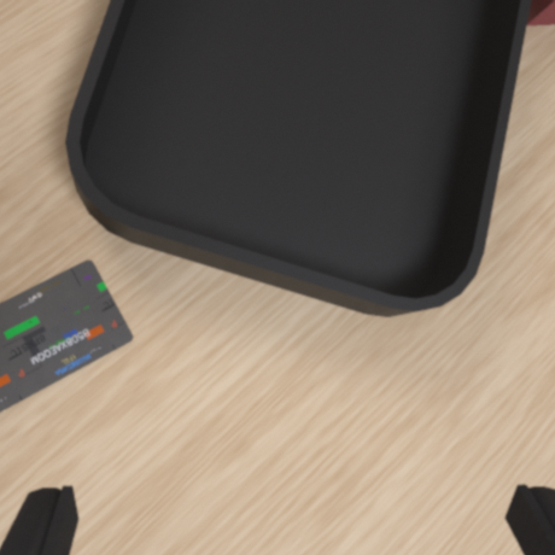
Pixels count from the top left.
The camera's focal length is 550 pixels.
1. Sideways, where's the tray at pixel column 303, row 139 compared to the fingertips?
a: 3.8 centimeters to the right
b: 3.8 centimeters to the left
a: 3.8 centimeters to the right
2. How far should the end effector advance along its axis to be level with the tray?
a: 6.6 centimeters
b: 58.1 centimeters
c: 13.7 centimeters
d: 28.2 centimeters
d: 28.2 centimeters
3. What's the sideways correction so the jaws line up with the card?
a: 11.6 centimeters to the right
b: 11.6 centimeters to the left
b: 11.6 centimeters to the left
4. Tool tip moves 8.4 centimeters along its heading. Still short of the card afterwards?
a: No
b: Yes
b: Yes
5. Estimate the left/right move needed to align the gripper with the spot at pixel column 139, row 398.
a: 6.2 centimeters to the right
b: 6.2 centimeters to the left
b: 6.2 centimeters to the left
6. Depth to the spot at pixel column 139, row 398, please.
a: 12.9 centimeters
b: 31.5 centimeters
c: 20.2 centimeters
d: 49.1 centimeters
b: 31.5 centimeters
